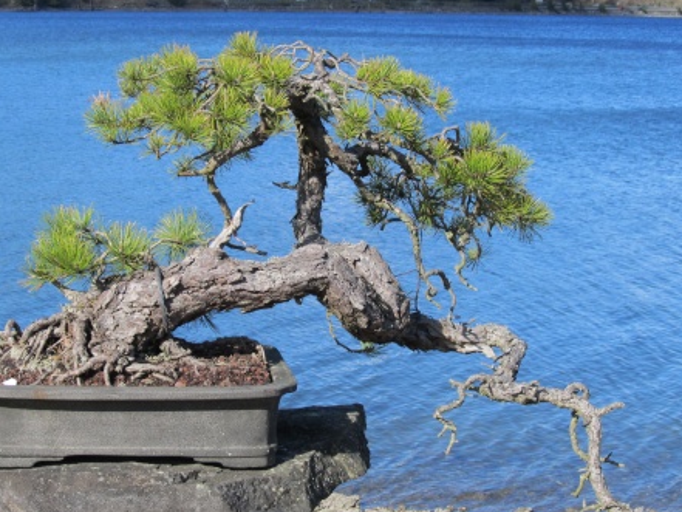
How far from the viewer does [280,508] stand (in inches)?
111

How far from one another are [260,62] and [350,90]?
27cm

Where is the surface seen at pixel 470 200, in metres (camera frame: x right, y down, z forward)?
(0.35, -0.15, 3.44)

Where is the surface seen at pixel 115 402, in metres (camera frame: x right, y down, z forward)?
(-0.49, 0.32, 2.72)

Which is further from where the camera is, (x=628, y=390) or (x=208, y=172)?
(x=628, y=390)

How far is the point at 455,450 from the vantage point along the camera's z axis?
8653mm

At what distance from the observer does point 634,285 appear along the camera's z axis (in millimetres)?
13769

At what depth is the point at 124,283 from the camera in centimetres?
297

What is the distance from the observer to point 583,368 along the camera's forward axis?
10610 mm

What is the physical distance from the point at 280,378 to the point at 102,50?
51584mm

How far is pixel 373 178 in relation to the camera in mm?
3596

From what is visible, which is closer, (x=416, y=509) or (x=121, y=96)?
(x=121, y=96)

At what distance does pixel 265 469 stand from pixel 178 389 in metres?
0.29

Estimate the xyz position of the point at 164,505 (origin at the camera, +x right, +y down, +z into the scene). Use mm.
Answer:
(-382, 540, 2725)

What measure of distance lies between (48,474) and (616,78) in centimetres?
4663

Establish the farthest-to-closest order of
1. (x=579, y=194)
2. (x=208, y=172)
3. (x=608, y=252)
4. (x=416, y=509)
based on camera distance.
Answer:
(x=579, y=194) → (x=608, y=252) → (x=416, y=509) → (x=208, y=172)

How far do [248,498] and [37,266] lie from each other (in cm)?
79

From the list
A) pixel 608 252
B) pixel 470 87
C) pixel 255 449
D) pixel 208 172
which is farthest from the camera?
pixel 470 87

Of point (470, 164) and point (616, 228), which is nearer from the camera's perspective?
point (470, 164)

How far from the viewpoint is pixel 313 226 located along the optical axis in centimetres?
343

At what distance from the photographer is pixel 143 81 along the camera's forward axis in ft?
11.2

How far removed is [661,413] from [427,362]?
1.96m

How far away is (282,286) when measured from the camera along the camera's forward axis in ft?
9.55
